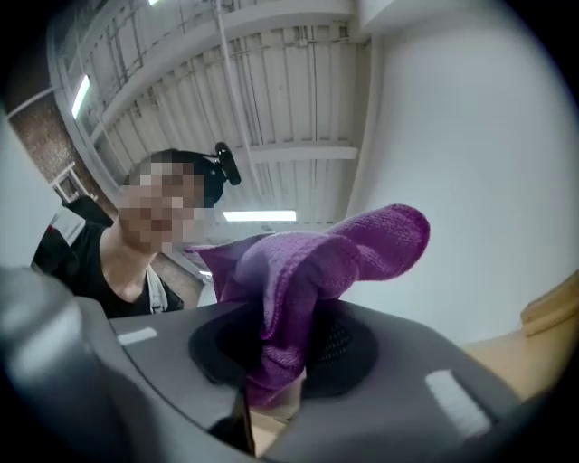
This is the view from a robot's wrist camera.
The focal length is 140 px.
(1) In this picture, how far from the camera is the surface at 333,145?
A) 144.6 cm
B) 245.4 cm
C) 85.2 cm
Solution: A) 144.6 cm
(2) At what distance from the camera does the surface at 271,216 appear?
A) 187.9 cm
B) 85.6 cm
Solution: A) 187.9 cm
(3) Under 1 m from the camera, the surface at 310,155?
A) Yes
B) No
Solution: B) No
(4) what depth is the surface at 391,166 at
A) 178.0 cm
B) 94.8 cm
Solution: B) 94.8 cm
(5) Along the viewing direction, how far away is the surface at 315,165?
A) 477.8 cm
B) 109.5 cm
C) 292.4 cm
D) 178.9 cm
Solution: D) 178.9 cm
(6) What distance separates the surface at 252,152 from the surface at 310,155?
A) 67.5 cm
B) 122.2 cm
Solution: A) 67.5 cm
